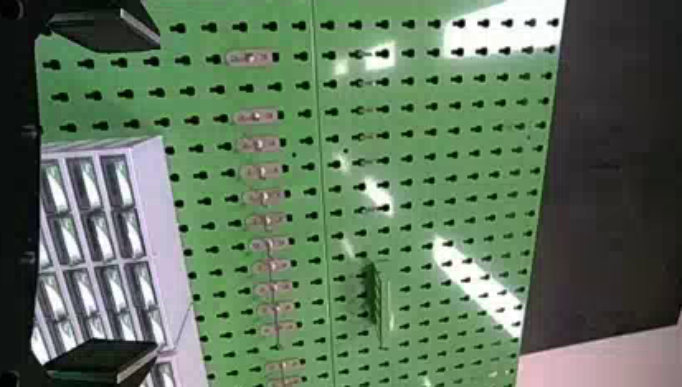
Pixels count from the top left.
Which one's further back, point (666,70) or point (157,151)? Point (666,70)
So how far away from us is point (94,234) in this picture? 19.5 inches
Compare the depth of point (73,316) and point (459,328); which is closer to the camera? Point (73,316)
